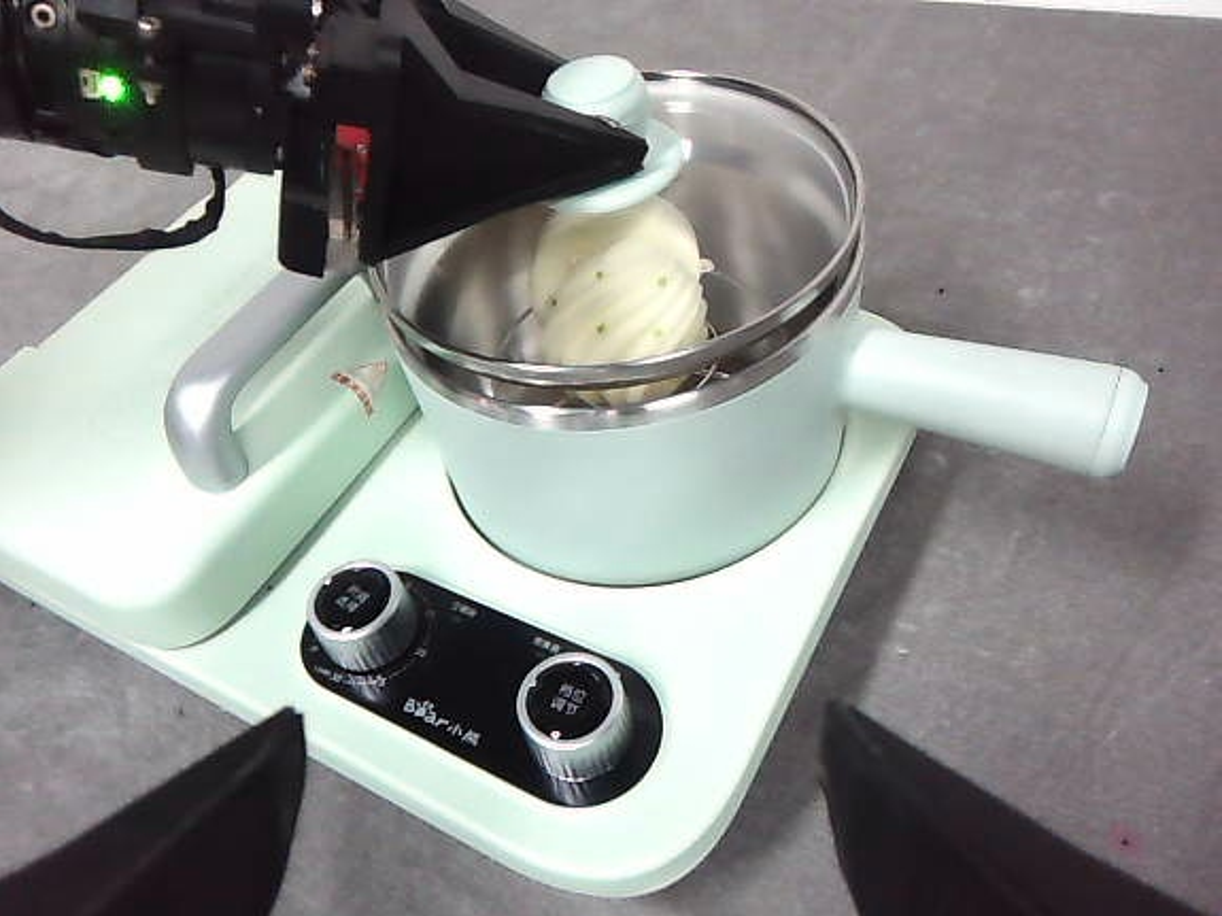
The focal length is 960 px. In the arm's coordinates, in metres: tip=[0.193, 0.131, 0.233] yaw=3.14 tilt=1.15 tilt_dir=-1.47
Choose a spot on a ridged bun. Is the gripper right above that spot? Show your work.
Ridged bun: at (617, 296)
Where the gripper would land: below the picture
Gap right in the picture ≈ 0.003 m
Gap up in the picture ≈ 0.205 m
Picture right, in the arm's axes = (cos(yaw), sin(yaw)) = (cos(3.14), sin(3.14)) = (-1.000, 0.002)
Picture up, in the arm's axes = (-sin(yaw), cos(yaw)) = (-0.002, -1.000)
Move = gap right * picture right + gap up * picture up = 0.003 * (-1.000, 0.002) + 0.205 * (-0.002, -1.000) = (-0.003, -0.205) m
New position = tip + move = (0.193, 0.131) + (-0.003, -0.205) = (0.190, -0.074) m
Distance to move = sqrt((-0.003)^2 + (-0.205)^2) = 0.205 m
Lined up (within 0.02 m)? 0.205 >= 0.02, so no
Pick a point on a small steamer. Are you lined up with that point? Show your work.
Small steamer: at (649, 460)
Where the gripper would land: below the picture
Gap right in the picture ≈ 0.007 m
Gap up in the picture ≈ 0.141 m
Picture right, in the arm's axes = (cos(yaw), sin(yaw)) = (cos(3.14), sin(3.14)) = (-1.000, 0.002)
Picture up, in the arm's axes = (-sin(yaw), cos(yaw)) = (-0.002, -1.000)
Move = gap right * picture right + gap up * picture up = 0.007 * (-1.000, 0.002) + 0.141 * (-0.002, -1.000) = (-0.007, -0.141) m
New position = tip + move = (0.193, 0.131) + (-0.007, -0.141) = (0.186, -0.010) m
Distance to move = sqrt((-0.007)^2 + (-0.141)^2) = 0.141 m
Lined up (within 0.02 m)? 0.141 >= 0.02, so no
